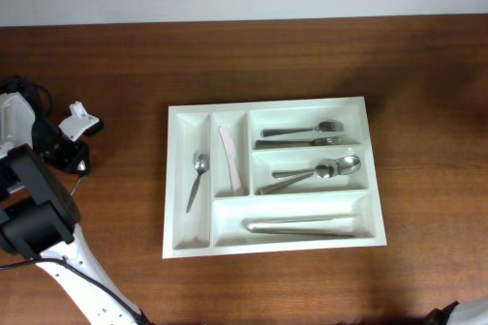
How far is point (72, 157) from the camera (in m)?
0.850
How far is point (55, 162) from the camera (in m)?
0.850
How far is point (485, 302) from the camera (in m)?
0.624
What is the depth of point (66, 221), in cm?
57.9
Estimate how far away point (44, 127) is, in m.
0.783
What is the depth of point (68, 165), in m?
0.842
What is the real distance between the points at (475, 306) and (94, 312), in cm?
55.4
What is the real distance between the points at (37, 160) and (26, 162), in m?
0.015
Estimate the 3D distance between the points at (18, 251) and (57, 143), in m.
0.302
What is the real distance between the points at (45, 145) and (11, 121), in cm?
18.4
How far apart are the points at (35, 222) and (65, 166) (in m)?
0.298
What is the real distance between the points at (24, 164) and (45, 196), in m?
0.048
